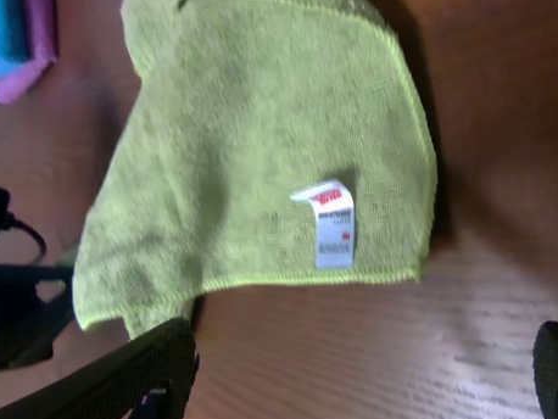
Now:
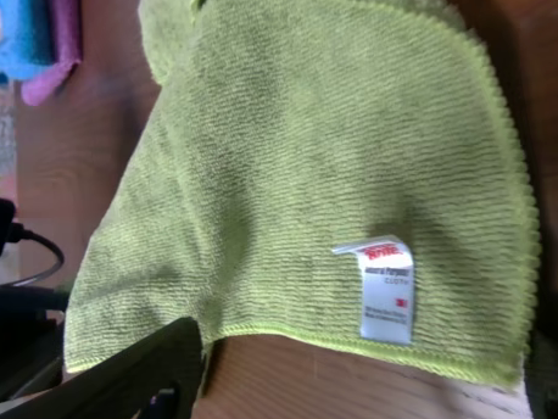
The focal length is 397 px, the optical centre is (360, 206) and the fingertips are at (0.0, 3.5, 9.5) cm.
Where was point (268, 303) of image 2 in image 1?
[241, 258]
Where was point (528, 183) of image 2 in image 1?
[428, 134]
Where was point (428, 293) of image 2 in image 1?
[365, 226]
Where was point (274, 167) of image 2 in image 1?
[245, 142]
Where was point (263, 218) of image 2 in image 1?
[236, 186]
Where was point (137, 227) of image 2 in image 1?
[126, 200]
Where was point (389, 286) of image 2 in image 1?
[337, 226]
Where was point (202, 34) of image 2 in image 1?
[182, 32]
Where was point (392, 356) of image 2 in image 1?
[340, 277]
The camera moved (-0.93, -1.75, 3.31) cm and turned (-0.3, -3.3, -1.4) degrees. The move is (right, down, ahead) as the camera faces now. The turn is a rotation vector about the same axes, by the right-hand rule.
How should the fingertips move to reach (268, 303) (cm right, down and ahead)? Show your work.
In image 1: (241, 258)
Lens distortion: small
With the camera's turn undone = (241, 258) rotated by (0.3, 3.3, 1.4) degrees = (264, 253)
Shift in y = 253 - 303 = -50 px
Pixels from centre = 253 - 206 = 47 px
Depth = (focal length · move down - pixels from centre · move ahead) / shift = (397 · (-1.75) - 47 · 3.31) / (-50) = (-694.75 - 155.57) / (-50) = -850.32 / (-50) = 17.0 cm
Right of the camera = (x - centre x) · depth / focal length = (268 - 360) · 17.0 / 397 = -3.9 cm
Down from the camera = (y - centre y) · depth / focal length = (303 - 206) · 17.0 / 397 = 4.2 cm
From the fingertips = (right, down, depth) - fingertips = (-3.9, 4.2, 17.0) - (0.0, 3.5, 9.5) = (-3.9, 0.7, 7.5) cm
Between the fingers? no
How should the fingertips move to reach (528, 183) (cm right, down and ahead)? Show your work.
In image 1: (428, 134)
Lens distortion: small
With the camera's turn undone = (428, 134) rotated by (0.3, 3.3, 1.4) degrees = (454, 133)
Shift in x = 454 - 528 = -74 px
Pixels from centre = 454 - 360 = 94 px
Depth = (focal length · move right - pixels from centre · move ahead) / shift = (397 · (-0.93) - 94 · 3.31) / (-74) = (-369.21 - 311.14) / (-74) = -680.35 / (-74) = 9.2 cm
Right of the camera = (x - centre x) · depth / focal length = (528 - 360) · 9.2 / 397 = 3.9 cm
Down from the camera = (y - centre y) · depth / focal length = (183 - 206) · 9.2 / 397 = -0.5 cm
From the fingertips = (right, down, depth) - fingertips = (3.9, -0.5, 9.2) - (0.0, 3.5, 9.5) = (3.9, -4.0, -0.3) cm
Between the fingers? no
